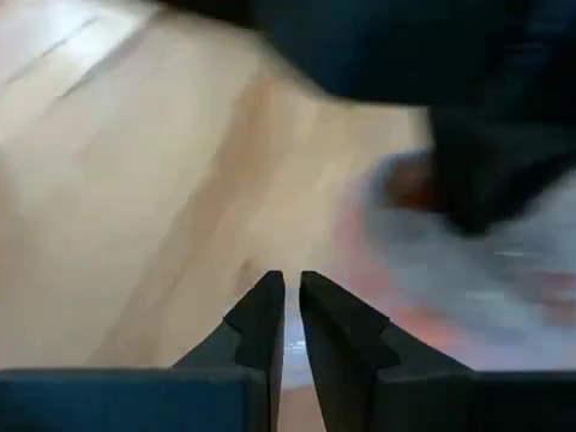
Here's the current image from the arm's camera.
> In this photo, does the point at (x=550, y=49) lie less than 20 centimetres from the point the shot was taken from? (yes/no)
yes
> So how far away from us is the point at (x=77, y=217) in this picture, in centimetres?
Maybe 24.7 centimetres.
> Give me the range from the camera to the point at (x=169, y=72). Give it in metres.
It's 0.381 metres away.
